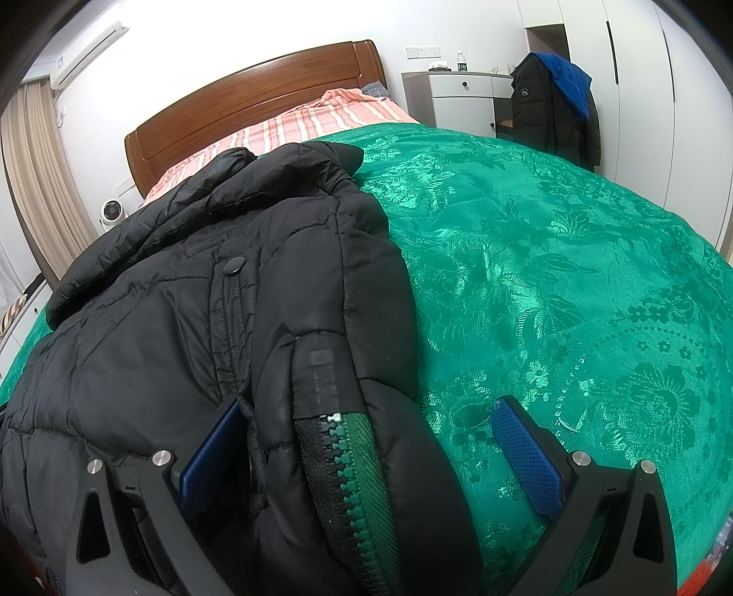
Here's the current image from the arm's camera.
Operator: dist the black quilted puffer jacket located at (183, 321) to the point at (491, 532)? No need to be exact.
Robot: Straight line: 18 centimeters.
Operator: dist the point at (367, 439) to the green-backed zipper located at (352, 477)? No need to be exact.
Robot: Straight line: 1 centimeter.
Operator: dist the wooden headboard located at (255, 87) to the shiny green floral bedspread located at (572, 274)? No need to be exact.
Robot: Straight line: 192 centimeters.
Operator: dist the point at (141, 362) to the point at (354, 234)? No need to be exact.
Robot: Straight line: 13 centimeters.
